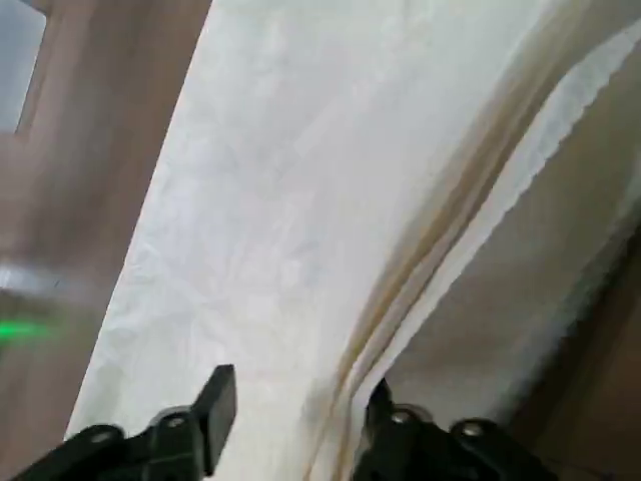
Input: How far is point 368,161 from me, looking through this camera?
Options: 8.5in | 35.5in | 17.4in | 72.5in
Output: 8.5in
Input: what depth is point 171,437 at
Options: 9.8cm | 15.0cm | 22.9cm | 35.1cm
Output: 9.8cm
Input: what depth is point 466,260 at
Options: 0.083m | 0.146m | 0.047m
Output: 0.146m
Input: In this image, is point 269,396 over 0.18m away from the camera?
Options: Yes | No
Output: Yes
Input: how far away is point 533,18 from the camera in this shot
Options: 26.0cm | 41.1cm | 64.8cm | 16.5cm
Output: 16.5cm
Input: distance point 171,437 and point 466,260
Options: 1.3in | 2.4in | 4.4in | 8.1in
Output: 4.4in
